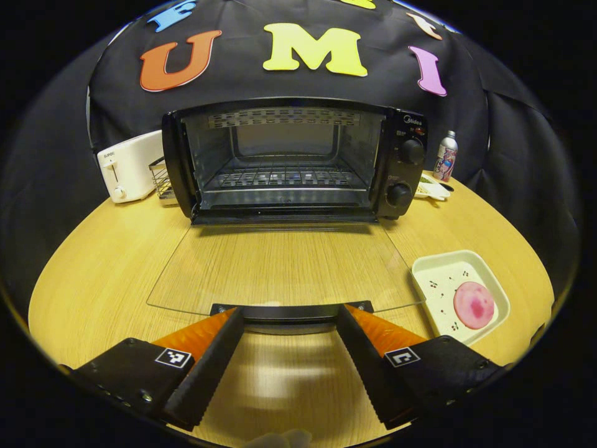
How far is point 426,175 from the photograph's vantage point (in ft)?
1.464

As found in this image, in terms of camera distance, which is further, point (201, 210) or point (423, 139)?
point (201, 210)

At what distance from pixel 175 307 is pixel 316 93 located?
0.660 meters

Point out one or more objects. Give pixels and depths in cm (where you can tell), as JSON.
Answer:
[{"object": "pink round food", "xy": [473, 305]}, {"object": "bottle", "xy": [446, 155], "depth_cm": 42.5}, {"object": "white tray", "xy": [437, 274], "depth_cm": 19.8}, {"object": "black electric oven", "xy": [294, 162], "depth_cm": 41.2}, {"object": "white toaster", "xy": [129, 165], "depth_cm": 28.0}, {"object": "wire basket", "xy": [162, 180]}]

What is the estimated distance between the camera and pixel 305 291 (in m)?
0.188

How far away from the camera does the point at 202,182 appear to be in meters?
0.259

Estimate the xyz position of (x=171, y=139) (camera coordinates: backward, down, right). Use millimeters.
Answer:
(-181, -117, -150)

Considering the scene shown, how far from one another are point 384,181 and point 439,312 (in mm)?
193

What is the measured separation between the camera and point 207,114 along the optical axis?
17.5cm

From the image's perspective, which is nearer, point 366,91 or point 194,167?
point 194,167

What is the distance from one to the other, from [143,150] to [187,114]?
258 mm

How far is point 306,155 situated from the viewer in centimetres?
44.2

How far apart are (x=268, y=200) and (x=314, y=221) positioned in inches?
2.77

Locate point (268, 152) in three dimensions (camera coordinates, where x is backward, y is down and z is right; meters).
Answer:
(-0.436, -0.192, -0.068)

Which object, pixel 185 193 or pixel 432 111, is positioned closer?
pixel 185 193

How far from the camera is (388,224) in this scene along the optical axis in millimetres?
286

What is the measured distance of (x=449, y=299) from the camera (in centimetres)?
16.4

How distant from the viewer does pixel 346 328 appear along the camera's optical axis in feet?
0.390
